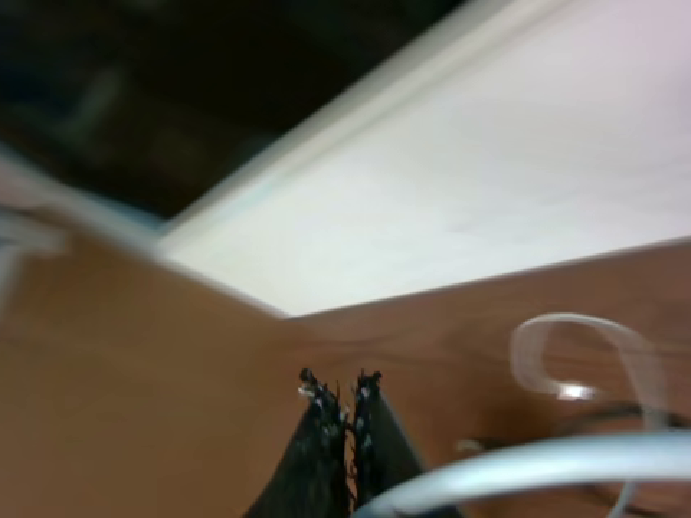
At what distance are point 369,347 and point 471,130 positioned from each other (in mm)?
538

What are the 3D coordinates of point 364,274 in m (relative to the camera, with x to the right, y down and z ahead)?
(0.035, 0.027, 0.840)

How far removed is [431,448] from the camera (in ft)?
2.293

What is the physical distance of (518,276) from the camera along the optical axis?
0.712 meters

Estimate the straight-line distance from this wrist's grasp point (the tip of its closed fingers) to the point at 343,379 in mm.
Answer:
857

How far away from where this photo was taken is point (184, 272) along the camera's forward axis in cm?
102.0

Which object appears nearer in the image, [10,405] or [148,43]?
[148,43]

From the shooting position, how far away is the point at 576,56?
37.4 cm

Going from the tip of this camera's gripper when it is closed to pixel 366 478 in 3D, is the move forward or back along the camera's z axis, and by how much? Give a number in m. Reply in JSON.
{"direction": "back", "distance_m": 0.030}

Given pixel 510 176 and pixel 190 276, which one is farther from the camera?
pixel 190 276

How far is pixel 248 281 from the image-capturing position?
100.0 cm

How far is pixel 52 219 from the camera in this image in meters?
0.890

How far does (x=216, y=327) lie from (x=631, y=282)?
796 millimetres

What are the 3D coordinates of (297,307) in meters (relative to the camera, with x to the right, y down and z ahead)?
(-0.112, 0.111, 1.081)

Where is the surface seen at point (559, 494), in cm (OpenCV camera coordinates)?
(24.5, 27.0, 53.6)

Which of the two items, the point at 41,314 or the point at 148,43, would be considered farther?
the point at 41,314

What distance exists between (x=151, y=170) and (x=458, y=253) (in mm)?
567

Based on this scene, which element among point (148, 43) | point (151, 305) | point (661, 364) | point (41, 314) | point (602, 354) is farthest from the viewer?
point (151, 305)

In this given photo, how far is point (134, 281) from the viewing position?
95.4 centimetres

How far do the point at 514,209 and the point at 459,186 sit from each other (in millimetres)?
76

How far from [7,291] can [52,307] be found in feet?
0.251

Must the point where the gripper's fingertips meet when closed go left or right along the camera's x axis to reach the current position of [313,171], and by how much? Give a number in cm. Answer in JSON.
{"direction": "left", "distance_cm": 4.0}

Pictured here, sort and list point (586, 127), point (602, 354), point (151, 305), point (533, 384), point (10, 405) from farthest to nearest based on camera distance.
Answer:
point (151, 305) → point (10, 405) → point (533, 384) → point (602, 354) → point (586, 127)

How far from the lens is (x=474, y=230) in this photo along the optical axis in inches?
24.83

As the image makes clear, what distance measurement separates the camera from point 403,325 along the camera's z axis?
0.864 meters

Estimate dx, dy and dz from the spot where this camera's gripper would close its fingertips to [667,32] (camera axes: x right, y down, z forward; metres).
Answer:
(0.237, -0.200, 0.246)

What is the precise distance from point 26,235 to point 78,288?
13.4cm
